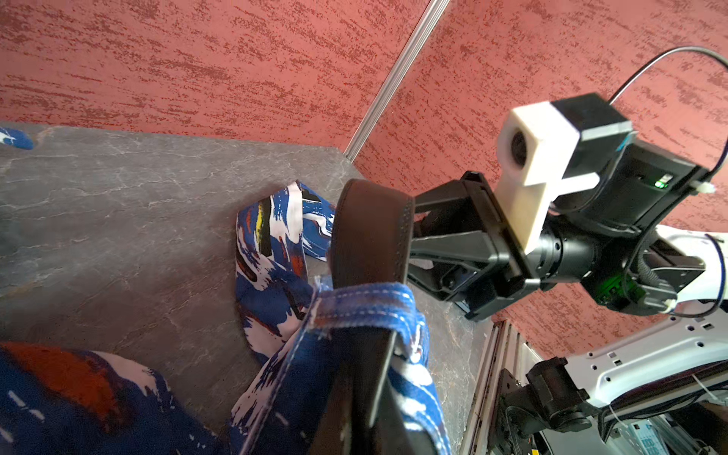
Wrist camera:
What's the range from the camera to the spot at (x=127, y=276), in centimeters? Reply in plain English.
Roughly 29.8 centimetres.
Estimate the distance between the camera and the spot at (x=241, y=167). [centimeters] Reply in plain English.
About 54.5 centimetres.
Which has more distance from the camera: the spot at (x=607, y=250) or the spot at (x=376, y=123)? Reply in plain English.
Farther: the spot at (x=376, y=123)
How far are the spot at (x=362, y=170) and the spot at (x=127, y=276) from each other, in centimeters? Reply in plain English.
Just about 77.4 centimetres.
